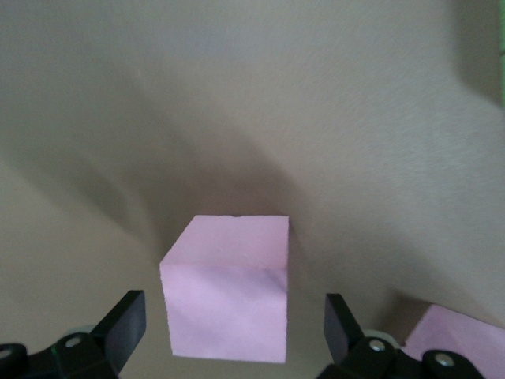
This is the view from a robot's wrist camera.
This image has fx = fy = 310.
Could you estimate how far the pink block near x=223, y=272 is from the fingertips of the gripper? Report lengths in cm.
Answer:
3.3 centimeters
